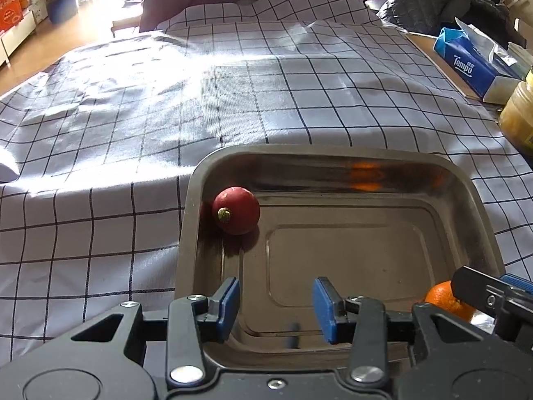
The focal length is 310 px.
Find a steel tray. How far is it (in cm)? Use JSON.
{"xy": [388, 224], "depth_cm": 25.2}
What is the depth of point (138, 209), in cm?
23.6
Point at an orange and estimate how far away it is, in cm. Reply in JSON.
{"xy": [440, 294], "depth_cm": 19.3}
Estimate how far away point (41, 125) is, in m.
0.29
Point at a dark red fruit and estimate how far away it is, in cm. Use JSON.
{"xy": [235, 207], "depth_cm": 21.2}
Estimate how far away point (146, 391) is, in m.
0.05
